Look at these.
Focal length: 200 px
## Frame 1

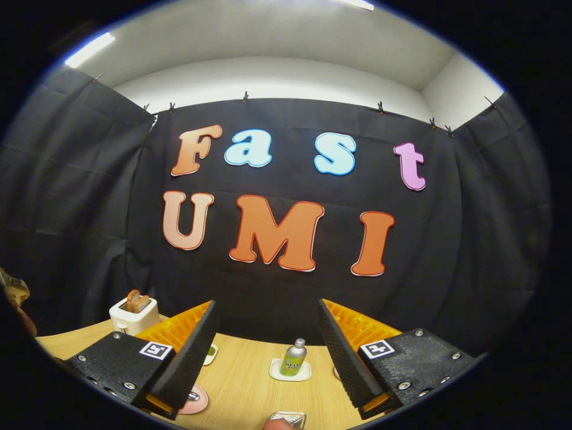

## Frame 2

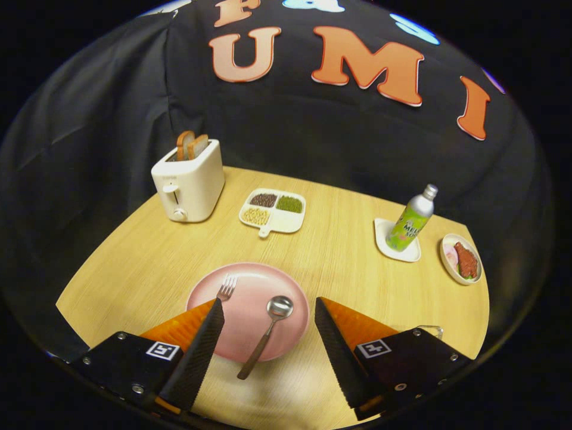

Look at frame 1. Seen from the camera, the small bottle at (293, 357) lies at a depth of 39.8 cm.
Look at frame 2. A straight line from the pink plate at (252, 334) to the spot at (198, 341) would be 22.9 cm long.
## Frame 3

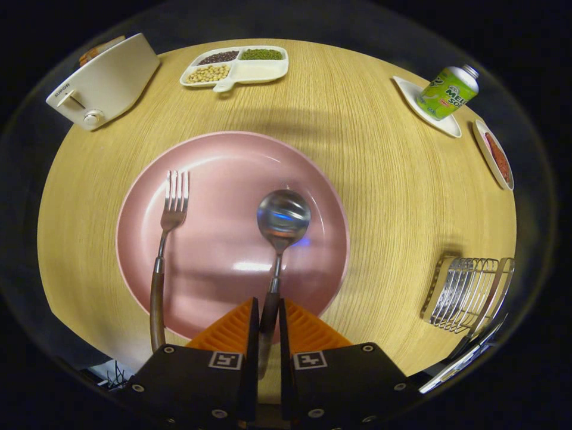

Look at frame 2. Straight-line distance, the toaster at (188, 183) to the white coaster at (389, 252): 49.4 cm.
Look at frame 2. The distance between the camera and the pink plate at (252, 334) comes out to 25.3 cm.
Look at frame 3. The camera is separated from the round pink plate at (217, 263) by 16.0 cm.
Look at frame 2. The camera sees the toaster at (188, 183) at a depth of 36.9 cm.
